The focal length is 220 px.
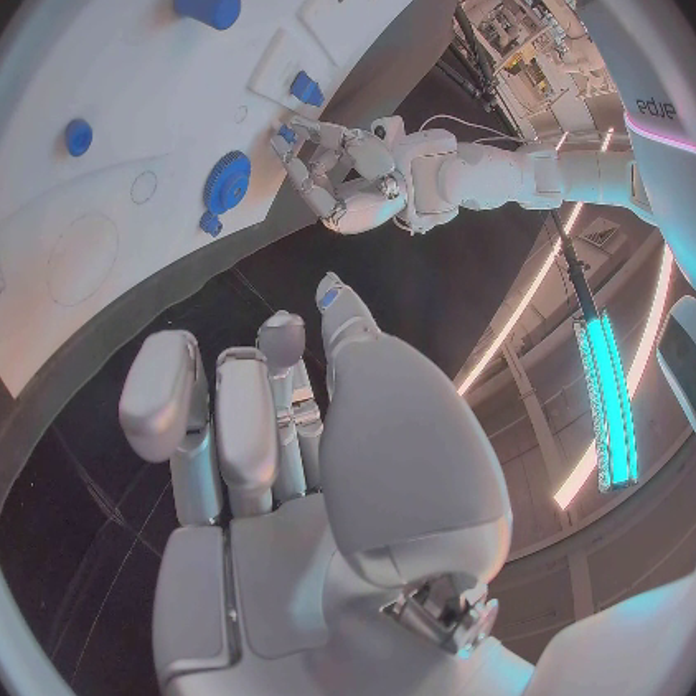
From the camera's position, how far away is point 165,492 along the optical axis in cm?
46.8

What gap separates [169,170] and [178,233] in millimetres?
69

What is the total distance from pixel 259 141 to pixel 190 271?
16.3cm

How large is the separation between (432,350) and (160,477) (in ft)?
4.084

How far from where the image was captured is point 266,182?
28.6 cm

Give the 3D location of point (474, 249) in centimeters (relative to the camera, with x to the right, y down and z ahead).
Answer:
(61.8, -38.9, 95.1)

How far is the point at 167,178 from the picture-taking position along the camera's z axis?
12.7 cm

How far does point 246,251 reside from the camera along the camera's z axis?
400mm

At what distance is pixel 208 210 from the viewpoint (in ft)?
0.626

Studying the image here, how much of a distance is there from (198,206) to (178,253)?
0.050m

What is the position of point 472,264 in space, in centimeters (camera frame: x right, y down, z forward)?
(61.9, -33.6, 97.8)

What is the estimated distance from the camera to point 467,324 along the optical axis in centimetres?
110.1

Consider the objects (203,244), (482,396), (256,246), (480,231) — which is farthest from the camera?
(482,396)

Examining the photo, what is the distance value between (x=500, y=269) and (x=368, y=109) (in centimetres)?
96.7

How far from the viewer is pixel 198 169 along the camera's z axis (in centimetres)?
15.3

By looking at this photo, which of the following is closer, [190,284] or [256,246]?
[190,284]

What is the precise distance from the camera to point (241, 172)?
0.635ft

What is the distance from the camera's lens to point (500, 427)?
7.088 ft

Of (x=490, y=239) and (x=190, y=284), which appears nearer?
(x=190, y=284)

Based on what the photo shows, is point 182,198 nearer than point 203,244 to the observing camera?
Yes

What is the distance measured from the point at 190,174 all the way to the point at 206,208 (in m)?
0.056

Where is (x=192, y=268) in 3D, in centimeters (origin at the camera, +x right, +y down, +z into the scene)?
(-21.0, -8.9, 25.0)

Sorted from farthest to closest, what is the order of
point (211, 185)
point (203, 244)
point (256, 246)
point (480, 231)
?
point (480, 231) → point (256, 246) → point (203, 244) → point (211, 185)
